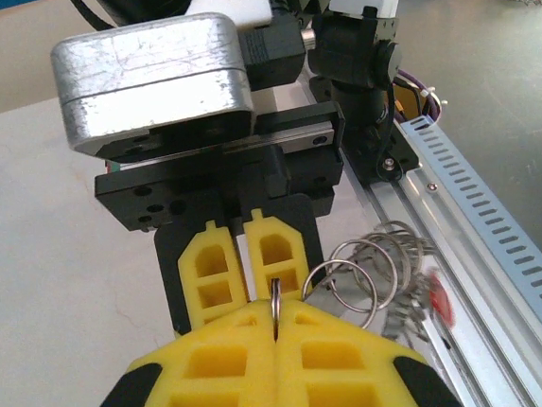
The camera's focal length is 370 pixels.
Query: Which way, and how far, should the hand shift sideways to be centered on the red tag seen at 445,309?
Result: 146mm right
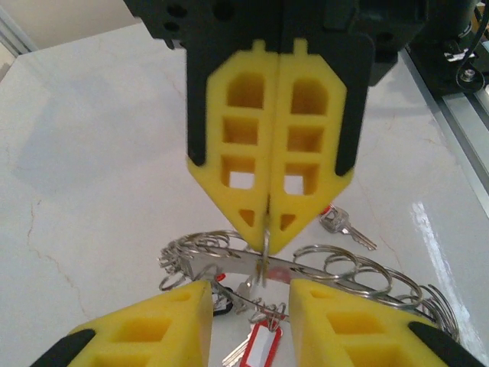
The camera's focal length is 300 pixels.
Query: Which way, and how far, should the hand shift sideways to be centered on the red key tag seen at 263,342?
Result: 13mm right
